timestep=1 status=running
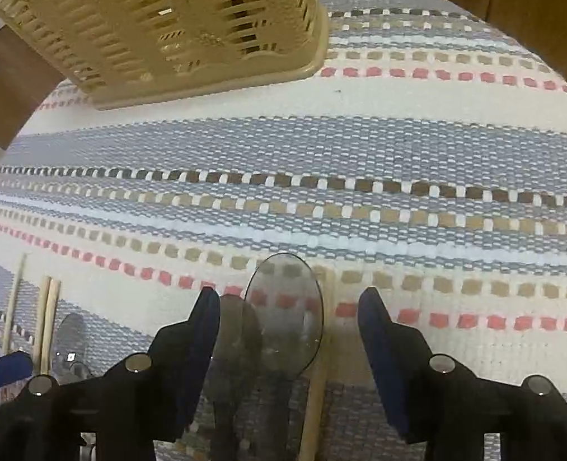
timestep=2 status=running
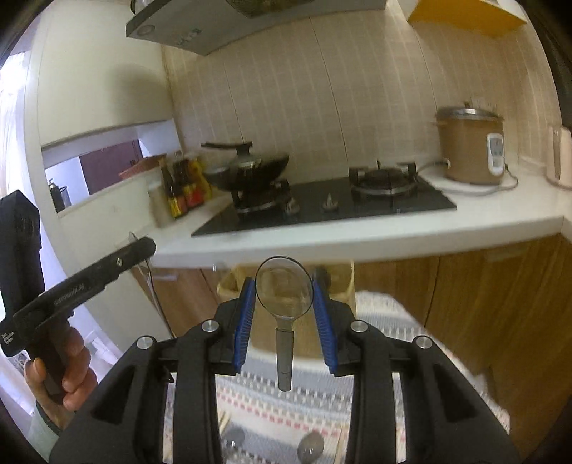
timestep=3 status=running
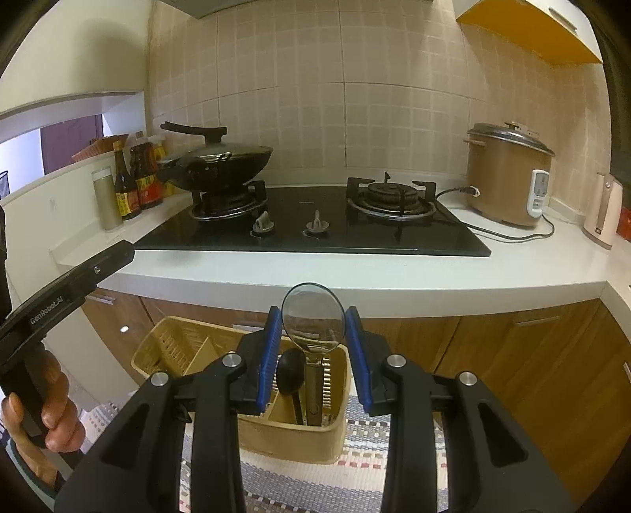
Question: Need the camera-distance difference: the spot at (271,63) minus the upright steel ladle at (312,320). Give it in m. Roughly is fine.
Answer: 0.49 metres

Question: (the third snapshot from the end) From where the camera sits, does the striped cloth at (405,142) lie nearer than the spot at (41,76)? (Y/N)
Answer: Y

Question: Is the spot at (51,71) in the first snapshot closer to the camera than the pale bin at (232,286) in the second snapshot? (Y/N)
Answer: N

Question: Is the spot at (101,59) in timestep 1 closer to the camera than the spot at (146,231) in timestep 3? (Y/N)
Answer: Y

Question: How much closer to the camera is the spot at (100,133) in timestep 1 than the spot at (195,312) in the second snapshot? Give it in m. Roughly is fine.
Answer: 0.46 metres

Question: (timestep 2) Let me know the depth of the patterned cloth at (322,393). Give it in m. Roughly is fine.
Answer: 0.24 metres

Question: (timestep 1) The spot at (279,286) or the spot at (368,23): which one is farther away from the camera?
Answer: the spot at (368,23)

